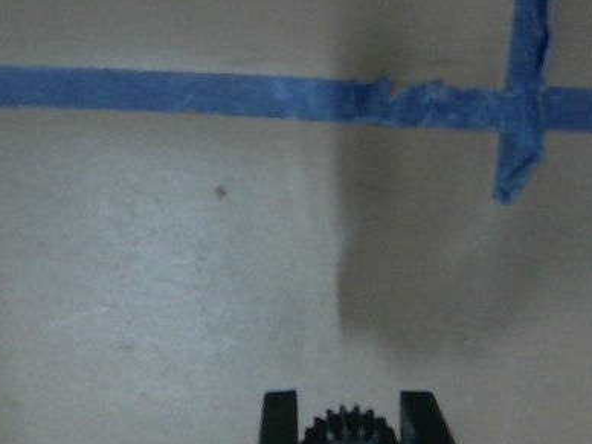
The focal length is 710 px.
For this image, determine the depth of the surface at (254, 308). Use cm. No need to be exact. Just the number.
18
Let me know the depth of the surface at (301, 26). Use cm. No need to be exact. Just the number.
16
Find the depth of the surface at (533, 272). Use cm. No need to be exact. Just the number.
17
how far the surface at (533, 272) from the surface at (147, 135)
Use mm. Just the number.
98
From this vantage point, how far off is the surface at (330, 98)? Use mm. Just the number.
161
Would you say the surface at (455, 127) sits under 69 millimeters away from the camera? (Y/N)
N
